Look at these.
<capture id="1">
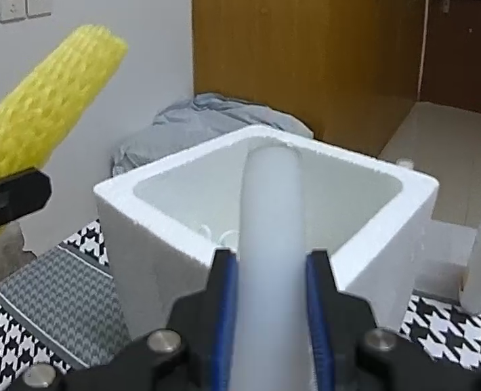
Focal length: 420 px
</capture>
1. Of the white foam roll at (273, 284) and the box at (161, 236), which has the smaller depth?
the white foam roll
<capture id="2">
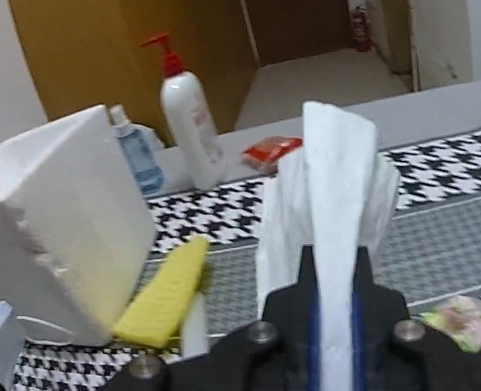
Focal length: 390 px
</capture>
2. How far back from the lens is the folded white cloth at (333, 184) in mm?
~123 mm
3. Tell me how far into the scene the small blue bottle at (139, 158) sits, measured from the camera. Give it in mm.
~529 mm
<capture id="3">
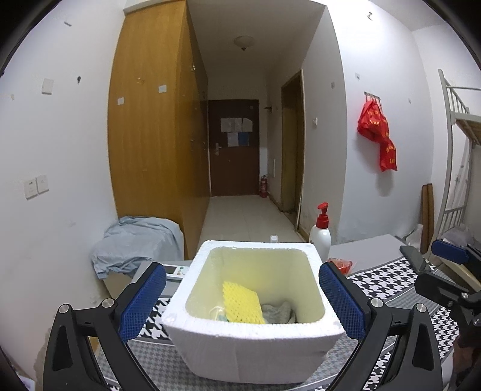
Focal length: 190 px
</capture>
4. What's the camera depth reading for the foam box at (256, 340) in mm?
~131 mm
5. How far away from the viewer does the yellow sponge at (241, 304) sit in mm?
~246 mm
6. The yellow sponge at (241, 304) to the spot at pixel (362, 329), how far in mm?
~217 mm
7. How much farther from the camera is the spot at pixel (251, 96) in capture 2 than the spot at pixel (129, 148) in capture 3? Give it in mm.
2043 mm
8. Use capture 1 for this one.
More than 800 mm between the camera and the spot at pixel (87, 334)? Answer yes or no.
no
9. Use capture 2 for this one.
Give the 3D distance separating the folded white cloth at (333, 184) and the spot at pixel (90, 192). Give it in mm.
~271 mm
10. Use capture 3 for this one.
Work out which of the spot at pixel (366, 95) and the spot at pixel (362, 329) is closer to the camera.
the spot at pixel (362, 329)
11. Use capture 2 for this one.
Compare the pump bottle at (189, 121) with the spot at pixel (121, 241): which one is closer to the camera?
the spot at pixel (121, 241)
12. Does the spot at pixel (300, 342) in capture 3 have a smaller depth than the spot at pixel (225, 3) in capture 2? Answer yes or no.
yes
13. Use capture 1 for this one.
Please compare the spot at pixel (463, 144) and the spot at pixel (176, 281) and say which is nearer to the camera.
the spot at pixel (176, 281)
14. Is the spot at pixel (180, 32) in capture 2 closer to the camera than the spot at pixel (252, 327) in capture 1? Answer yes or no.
no
